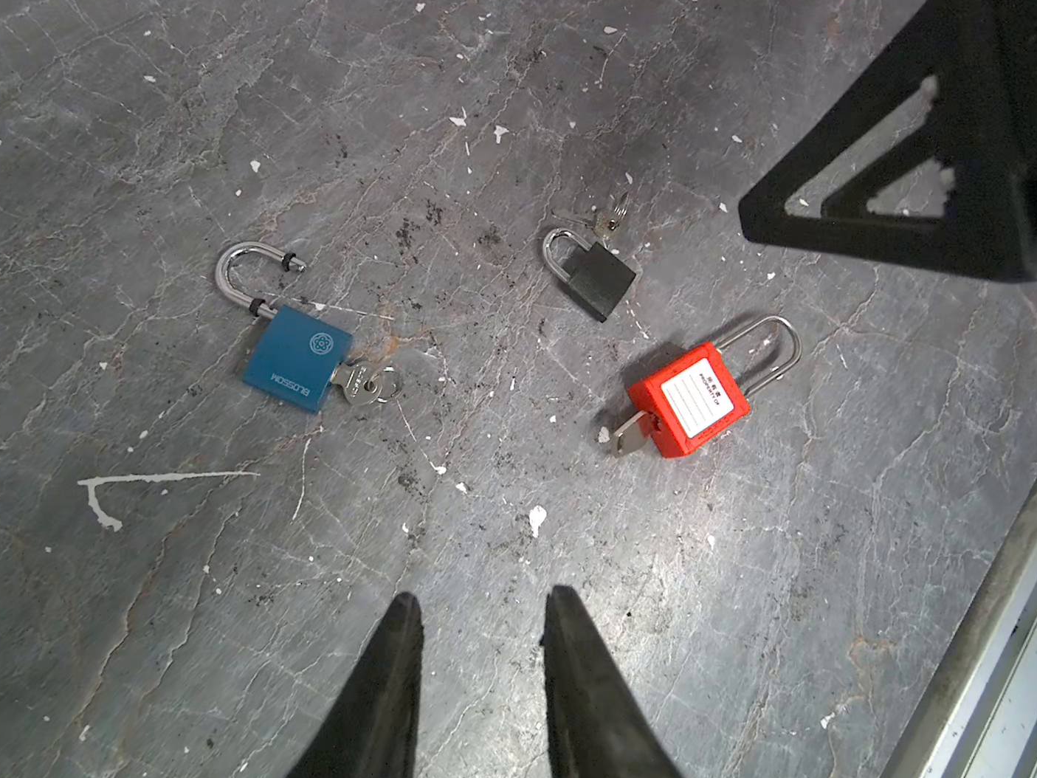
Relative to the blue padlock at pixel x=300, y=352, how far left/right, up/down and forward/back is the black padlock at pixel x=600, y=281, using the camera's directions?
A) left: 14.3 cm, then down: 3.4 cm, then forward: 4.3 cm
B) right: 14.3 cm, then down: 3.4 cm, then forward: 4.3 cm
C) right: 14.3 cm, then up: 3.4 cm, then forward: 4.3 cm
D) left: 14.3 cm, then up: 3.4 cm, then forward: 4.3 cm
C
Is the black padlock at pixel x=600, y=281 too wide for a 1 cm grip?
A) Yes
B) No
A
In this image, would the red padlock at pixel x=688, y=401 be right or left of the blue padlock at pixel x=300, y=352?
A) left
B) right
B
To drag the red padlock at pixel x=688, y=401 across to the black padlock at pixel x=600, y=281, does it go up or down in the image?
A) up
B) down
A
